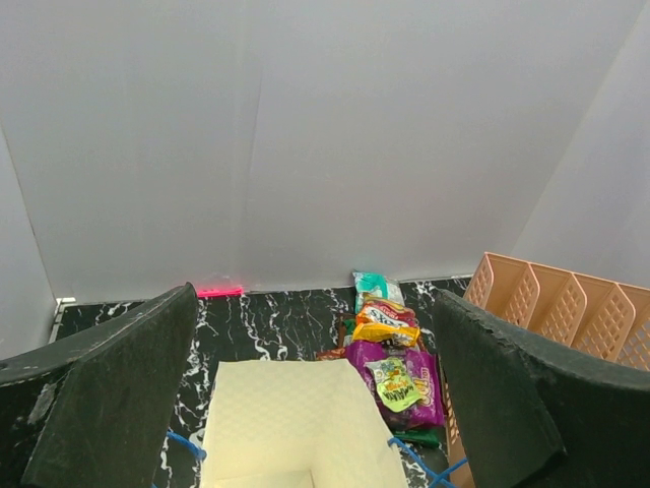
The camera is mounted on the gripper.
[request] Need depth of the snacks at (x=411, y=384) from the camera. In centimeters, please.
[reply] 70.3
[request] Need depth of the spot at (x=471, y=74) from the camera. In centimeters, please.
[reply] 81.9
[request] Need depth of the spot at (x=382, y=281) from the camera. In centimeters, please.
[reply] 100.0
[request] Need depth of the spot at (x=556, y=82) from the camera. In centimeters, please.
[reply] 87.8
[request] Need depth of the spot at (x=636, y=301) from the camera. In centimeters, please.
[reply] 71.7
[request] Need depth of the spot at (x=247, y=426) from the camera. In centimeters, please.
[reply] 52.1
